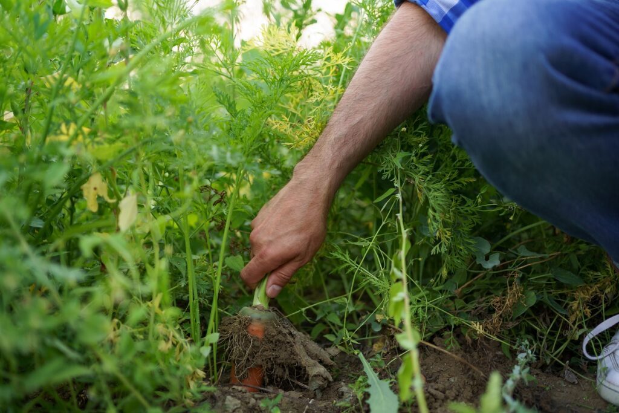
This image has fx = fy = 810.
[request] From the camera, how far is the carrot in cm? Digits only.
[reply] 106.0
